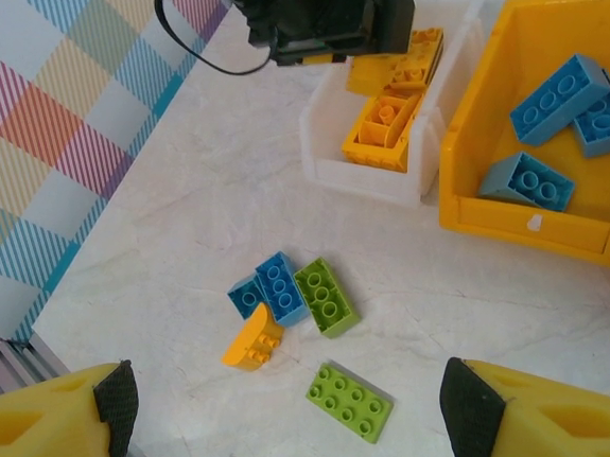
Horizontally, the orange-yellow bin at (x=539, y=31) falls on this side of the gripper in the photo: right
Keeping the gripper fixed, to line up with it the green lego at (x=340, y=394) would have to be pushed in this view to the left.
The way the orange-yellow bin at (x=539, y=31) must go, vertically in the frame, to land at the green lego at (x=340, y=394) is down.
